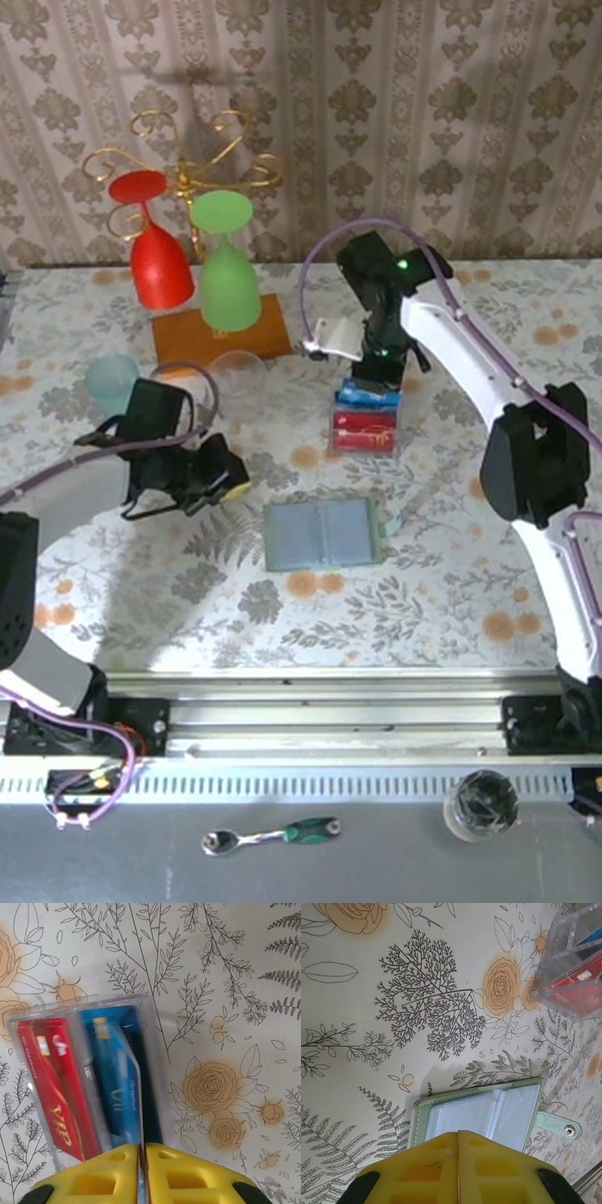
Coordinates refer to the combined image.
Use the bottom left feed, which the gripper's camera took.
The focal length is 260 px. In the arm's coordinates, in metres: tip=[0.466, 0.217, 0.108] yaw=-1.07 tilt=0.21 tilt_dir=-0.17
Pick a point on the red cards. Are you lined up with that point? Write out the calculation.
Red cards: at (52, 1090)
Going straight down, the gripper lands at: (133, 1118)
Offset right in the image: about -0.042 m
Offset up in the image: about 0.002 m
Image right, in the arm's axes = (cos(yaw), sin(yaw)) = (cos(-1.07), sin(-1.07)) = (0.480, -0.877)
Image up, in the arm's axes = (-sin(yaw), cos(yaw)) = (0.877, 0.480)
Move = offset right * image right + offset up * image up = -0.042 * (0.480, -0.877) + 0.002 * (0.877, 0.480) = (-0.018, 0.038) m
New position = tip + move = (0.466, 0.217) + (-0.018, 0.038) = (0.448, 0.255) m
Distance to move = sqrt((-0.018)^2 + 0.038^2) = 0.042 m
Lined up (within 0.02 m)? 0.042 >= 0.02, so no
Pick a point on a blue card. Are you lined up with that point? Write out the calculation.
Blue card: at (117, 1076)
Going straight down, the gripper lands at: (133, 1118)
Offset right in the image: about -0.006 m
Offset up in the image: about 0.019 m
Image right, in the arm's axes = (cos(yaw), sin(yaw)) = (cos(-1.07), sin(-1.07)) = (0.480, -0.877)
Image up, in the arm's axes = (-sin(yaw), cos(yaw)) = (0.877, 0.480)
Move = offset right * image right + offset up * image up = -0.006 * (0.480, -0.877) + 0.019 * (0.877, 0.480) = (0.014, 0.014) m
New position = tip + move = (0.466, 0.217) + (0.014, 0.014) = (0.480, 0.231) m
Distance to move = sqrt(0.014^2 + 0.014^2) = 0.01980 m
Lined up (within 0.02 m)? 0.01980 < 0.02, so yes
